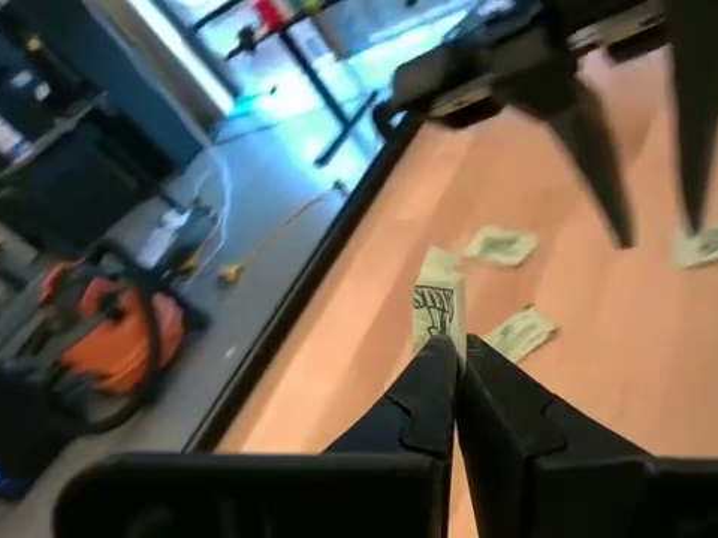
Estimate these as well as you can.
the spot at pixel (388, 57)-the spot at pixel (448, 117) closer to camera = spot at pixel (448, 117)
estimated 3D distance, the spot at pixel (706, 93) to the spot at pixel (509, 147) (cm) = 35.5
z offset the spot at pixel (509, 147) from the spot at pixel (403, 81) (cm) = 28.3
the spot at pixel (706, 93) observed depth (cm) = 14.6
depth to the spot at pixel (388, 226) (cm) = 51.9
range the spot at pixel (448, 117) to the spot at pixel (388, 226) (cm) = 28.3
